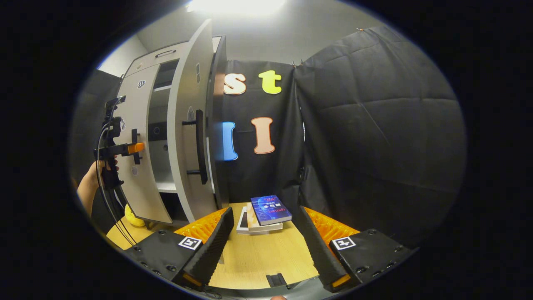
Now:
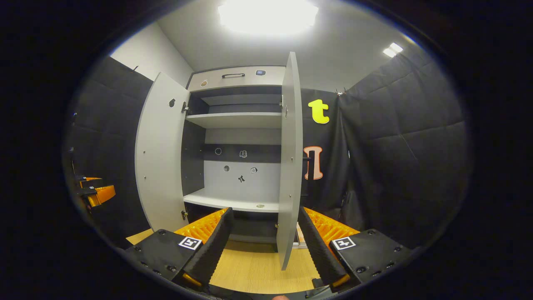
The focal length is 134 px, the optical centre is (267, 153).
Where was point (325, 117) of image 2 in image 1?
[276, 87]
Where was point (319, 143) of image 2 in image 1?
[269, 114]
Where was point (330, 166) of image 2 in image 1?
[283, 138]
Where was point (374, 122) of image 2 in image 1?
[331, 89]
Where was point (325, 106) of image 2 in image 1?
[278, 77]
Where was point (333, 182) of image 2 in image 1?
[288, 156]
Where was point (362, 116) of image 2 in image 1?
[317, 83]
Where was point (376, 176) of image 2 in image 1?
[334, 149]
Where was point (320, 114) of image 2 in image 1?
[271, 85]
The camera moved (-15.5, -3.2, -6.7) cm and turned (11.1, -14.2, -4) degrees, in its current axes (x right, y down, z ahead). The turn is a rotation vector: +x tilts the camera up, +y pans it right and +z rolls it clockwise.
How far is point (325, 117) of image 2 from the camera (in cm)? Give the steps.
Match in image 1: (276, 87)
Lens distortion: too large to triangulate
Estimated depth ≈ 103.4 cm
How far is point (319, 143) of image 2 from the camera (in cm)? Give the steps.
Match in image 1: (269, 114)
Lens distortion: too large to triangulate
Estimated depth ≈ 100.9 cm
